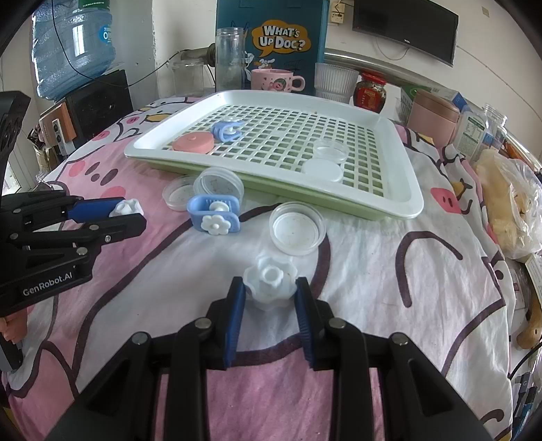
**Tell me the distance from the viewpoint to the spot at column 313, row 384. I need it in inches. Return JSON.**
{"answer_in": 3.3}

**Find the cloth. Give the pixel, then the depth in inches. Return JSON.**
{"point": [359, 271], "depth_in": 5.4}

